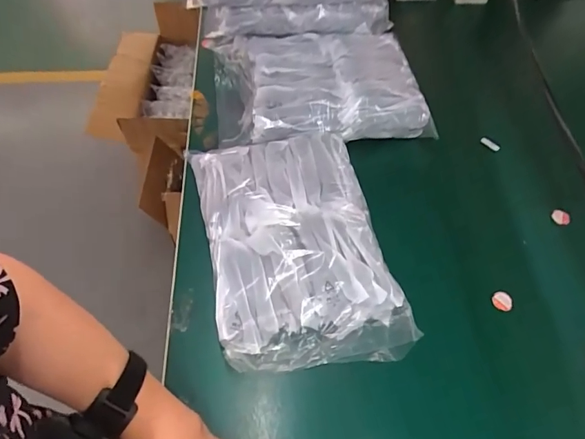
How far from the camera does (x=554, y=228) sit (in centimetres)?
60.6

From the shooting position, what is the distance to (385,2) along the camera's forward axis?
0.699 metres

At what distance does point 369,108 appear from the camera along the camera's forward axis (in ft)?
2.055

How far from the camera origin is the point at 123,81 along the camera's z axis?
53.01 inches

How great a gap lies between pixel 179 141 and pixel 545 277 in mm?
938

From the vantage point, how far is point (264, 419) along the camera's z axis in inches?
18.14

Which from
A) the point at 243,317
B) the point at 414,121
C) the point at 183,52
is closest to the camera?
the point at 243,317

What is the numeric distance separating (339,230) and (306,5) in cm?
39.5

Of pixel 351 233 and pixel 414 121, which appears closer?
pixel 351 233

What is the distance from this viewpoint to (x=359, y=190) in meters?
0.562

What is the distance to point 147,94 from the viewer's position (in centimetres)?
140.7

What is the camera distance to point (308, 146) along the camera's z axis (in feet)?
1.964

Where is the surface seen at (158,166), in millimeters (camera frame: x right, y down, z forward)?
(-368, -145, 1179)

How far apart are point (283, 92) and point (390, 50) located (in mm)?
194

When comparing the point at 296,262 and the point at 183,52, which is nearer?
the point at 296,262

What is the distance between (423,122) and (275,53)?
0.254 metres

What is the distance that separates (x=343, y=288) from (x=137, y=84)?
1.107 meters

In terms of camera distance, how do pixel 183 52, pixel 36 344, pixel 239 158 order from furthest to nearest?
pixel 183 52, pixel 239 158, pixel 36 344

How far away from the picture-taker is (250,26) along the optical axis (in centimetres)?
72.3

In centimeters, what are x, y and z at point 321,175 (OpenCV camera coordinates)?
(3.7, -5.6, 55.3)

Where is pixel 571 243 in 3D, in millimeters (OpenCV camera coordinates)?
(384, 33, 593)

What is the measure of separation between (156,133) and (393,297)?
0.881 metres

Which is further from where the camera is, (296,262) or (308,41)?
(308,41)
